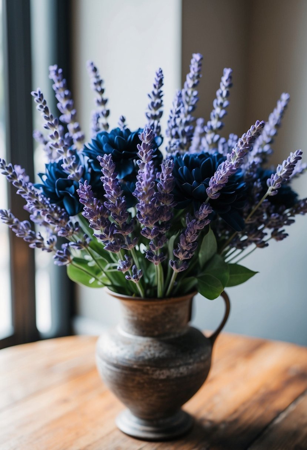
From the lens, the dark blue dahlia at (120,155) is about 73 cm away.
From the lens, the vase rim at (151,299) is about 76 cm away.
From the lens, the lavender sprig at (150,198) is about 68 cm away.
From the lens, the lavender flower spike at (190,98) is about 81 cm away.
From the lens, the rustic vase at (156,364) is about 77 cm away.
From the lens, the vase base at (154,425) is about 81 cm away.
